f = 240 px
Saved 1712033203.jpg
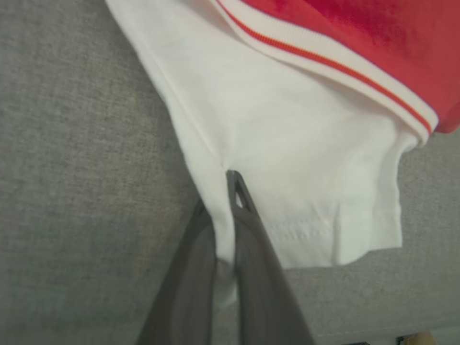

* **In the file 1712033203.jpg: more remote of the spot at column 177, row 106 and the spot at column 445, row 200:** the spot at column 445, row 200
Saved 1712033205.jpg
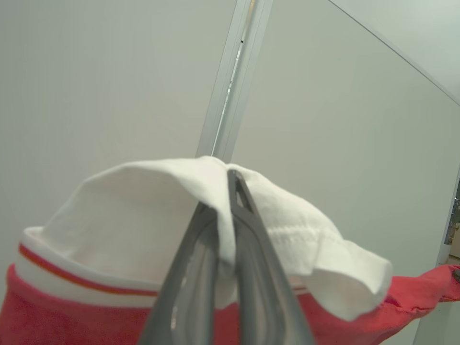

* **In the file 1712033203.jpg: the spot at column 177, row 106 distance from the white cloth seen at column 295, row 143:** 53 millimeters
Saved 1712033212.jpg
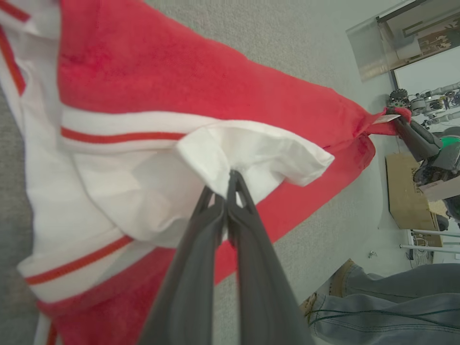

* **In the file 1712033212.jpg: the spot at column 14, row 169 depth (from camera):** 81 millimeters
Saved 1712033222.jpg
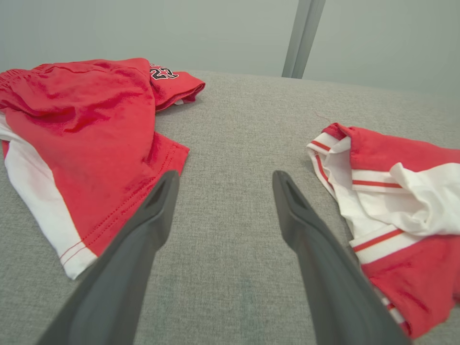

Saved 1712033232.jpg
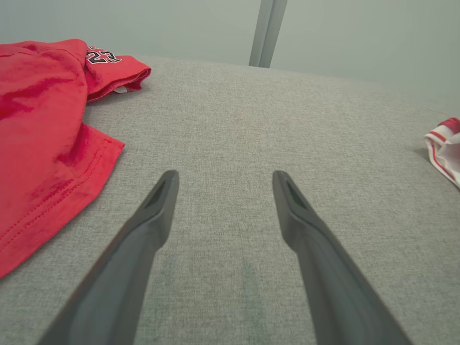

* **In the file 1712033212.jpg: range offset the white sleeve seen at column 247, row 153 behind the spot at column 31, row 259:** 37 millimeters
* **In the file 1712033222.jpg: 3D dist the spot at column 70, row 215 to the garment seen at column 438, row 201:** 259 millimeters
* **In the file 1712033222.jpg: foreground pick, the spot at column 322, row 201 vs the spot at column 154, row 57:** the spot at column 322, row 201
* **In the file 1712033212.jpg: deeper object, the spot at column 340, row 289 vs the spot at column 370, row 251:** the spot at column 370, row 251
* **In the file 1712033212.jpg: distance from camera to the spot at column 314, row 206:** 246 millimeters
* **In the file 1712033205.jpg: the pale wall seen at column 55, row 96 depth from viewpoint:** 368 millimeters
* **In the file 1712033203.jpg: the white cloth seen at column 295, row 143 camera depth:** 103 millimeters
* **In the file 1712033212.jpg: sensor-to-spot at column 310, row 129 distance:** 231 millimeters
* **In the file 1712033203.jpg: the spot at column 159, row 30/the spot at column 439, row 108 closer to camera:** the spot at column 159, row 30
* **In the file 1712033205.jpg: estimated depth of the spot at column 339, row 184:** 650 millimeters
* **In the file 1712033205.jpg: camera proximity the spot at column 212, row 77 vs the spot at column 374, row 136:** the spot at column 212, row 77
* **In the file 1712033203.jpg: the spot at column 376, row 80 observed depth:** 104 millimeters
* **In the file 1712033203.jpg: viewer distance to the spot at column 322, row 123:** 107 millimeters
